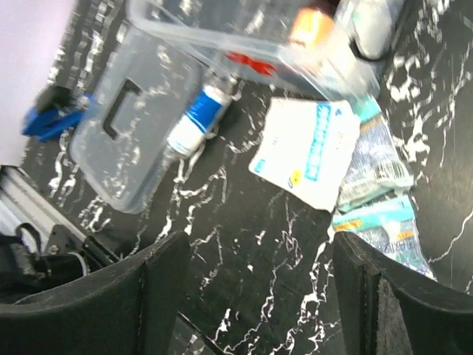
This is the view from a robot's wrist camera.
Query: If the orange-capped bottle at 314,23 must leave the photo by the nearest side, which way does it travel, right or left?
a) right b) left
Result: a) right
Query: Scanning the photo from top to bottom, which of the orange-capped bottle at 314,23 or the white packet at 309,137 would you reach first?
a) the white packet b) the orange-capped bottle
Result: b) the orange-capped bottle
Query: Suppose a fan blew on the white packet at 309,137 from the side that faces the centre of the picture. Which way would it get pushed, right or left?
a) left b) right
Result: b) right
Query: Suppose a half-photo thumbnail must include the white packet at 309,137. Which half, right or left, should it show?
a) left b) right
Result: b) right
